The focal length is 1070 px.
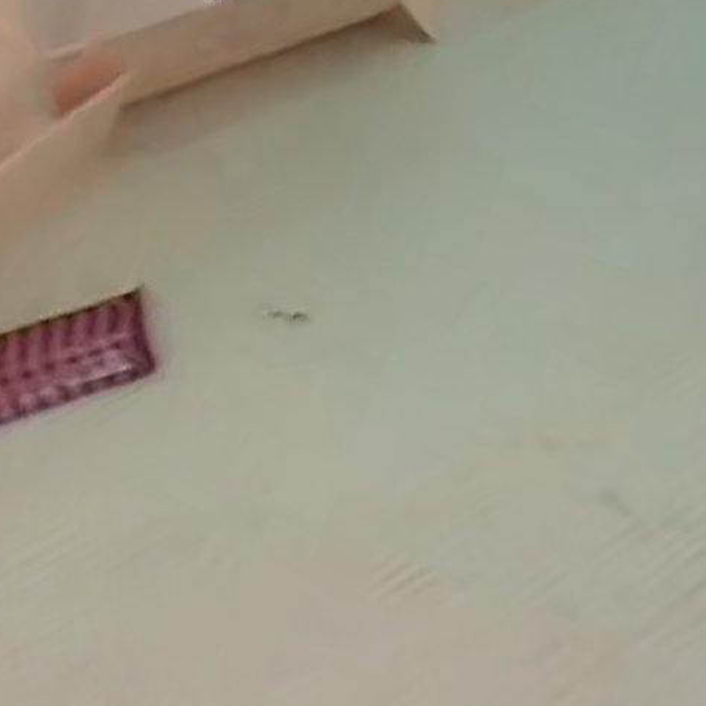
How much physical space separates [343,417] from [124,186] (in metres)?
0.16

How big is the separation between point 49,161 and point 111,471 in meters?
0.14

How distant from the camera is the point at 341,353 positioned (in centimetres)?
40.8

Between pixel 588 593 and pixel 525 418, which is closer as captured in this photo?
pixel 588 593

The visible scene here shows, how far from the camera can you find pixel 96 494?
381 millimetres

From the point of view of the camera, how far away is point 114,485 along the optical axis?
382 mm

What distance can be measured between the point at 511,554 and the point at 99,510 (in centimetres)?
14.4

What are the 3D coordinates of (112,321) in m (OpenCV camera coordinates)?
(-0.091, -0.012, 0.420)

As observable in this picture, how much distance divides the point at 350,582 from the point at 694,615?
111mm

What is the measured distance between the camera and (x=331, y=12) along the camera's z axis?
44.3cm

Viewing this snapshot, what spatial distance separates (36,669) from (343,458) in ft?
0.40

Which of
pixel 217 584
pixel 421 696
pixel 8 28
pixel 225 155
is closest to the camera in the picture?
pixel 421 696

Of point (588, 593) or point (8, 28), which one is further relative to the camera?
point (8, 28)

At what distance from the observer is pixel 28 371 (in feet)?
1.33

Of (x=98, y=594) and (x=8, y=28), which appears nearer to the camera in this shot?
(x=98, y=594)

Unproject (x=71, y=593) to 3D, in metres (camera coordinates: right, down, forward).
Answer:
(-0.093, 0.080, 0.361)

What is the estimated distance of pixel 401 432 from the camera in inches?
15.22

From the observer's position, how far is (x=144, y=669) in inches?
13.43

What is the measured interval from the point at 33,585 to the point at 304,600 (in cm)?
9.2

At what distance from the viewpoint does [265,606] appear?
348 millimetres

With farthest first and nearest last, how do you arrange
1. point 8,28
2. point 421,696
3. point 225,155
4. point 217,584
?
point 225,155 → point 8,28 → point 217,584 → point 421,696

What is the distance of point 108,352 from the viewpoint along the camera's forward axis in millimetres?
411

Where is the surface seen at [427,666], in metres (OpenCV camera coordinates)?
(0.023, 0.097, 0.329)
